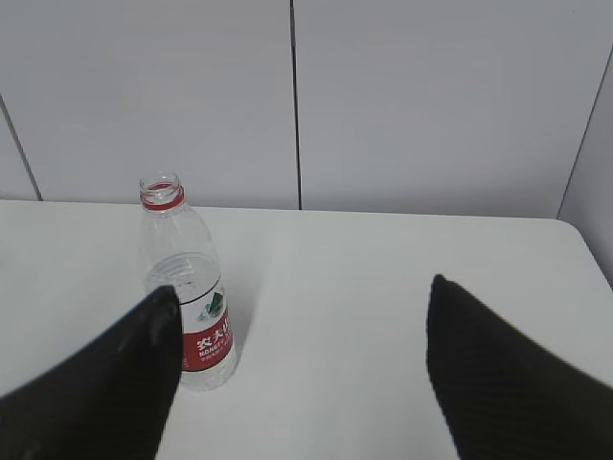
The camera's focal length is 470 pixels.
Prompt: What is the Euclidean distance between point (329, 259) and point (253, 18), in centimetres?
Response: 30.6 cm

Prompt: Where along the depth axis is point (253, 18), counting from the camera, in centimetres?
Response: 55.4 cm

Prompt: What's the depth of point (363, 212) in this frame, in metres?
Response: 0.715 m

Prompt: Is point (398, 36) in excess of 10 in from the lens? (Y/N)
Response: Y

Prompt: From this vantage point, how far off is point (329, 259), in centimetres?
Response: 60.5 cm

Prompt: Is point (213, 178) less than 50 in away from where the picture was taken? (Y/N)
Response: Y

